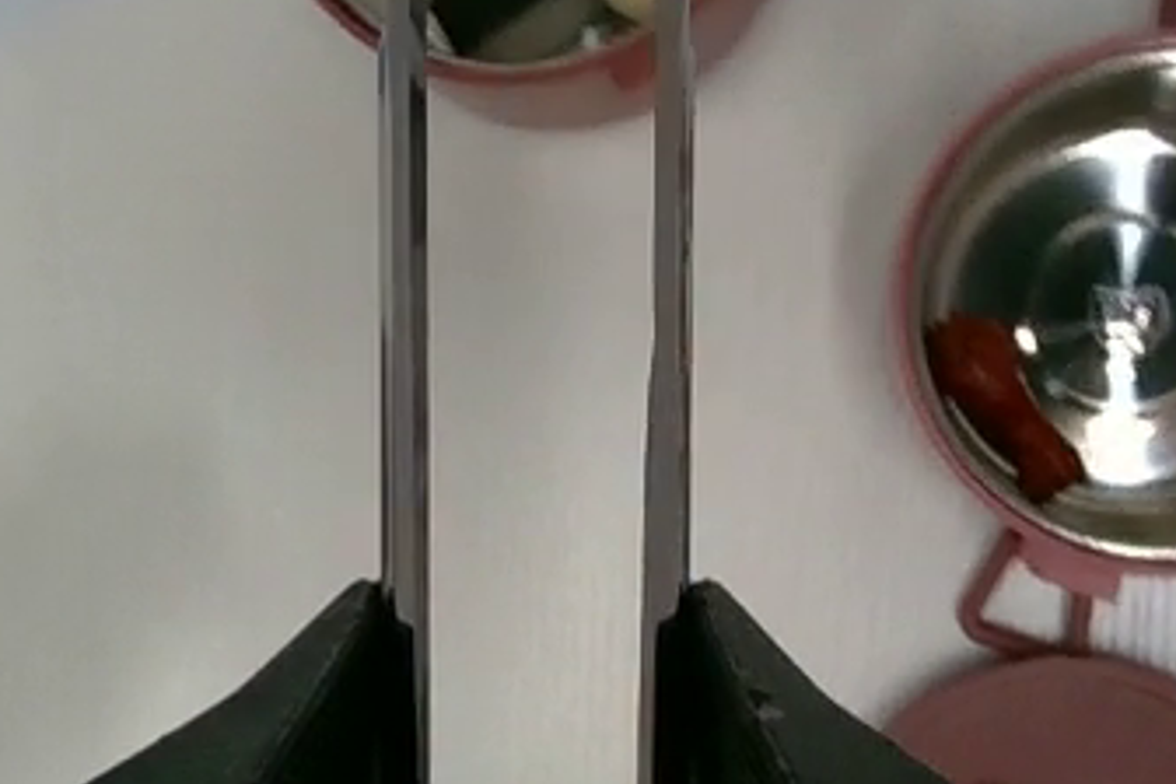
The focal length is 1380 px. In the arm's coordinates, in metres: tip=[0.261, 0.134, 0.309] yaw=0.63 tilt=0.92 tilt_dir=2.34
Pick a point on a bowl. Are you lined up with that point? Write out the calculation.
Bowl: pixel (537, 26)
Spot straight below the gripper: (710, 505)
Error right in the image ≈ -0.048 m
Error up in the image ≈ 0.143 m
Image right, in the arm's axes = (cos(yaw), sin(yaw)) = (cos(0.63), sin(0.63)) = (0.808, 0.589)
Image up, in the arm's axes = (-sin(yaw), cos(yaw)) = (-0.589, 0.808)
Move = error right · image right + error up · image up = -0.048 · (0.808, 0.589) + 0.143 · (-0.589, 0.808) = (-0.123, 0.087) m
Target = tip + move = (0.261, 0.134) + (-0.123, 0.087) = (0.138, 0.221) m
Distance to move = √((-0.123)² + 0.087²) = 0.151 m
Lined up (within 0.02 m)? 0.151 ≥ 0.02, so no
